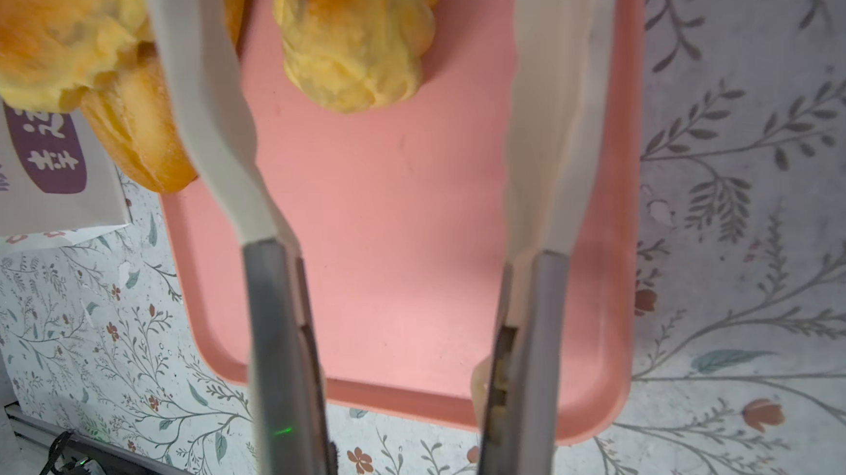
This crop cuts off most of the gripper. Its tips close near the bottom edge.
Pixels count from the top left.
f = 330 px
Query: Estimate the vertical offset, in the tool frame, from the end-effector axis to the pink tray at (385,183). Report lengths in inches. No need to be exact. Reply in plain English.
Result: For the arm to point straight at the pink tray at (385,183), its up/down shift in gripper coordinates is 2 in up.
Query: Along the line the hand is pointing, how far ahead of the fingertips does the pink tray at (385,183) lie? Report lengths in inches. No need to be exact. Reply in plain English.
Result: Moving straight along its axis, the tool tip reaches the level of the pink tray at (385,183) after 4 in.
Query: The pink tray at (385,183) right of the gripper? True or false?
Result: False.
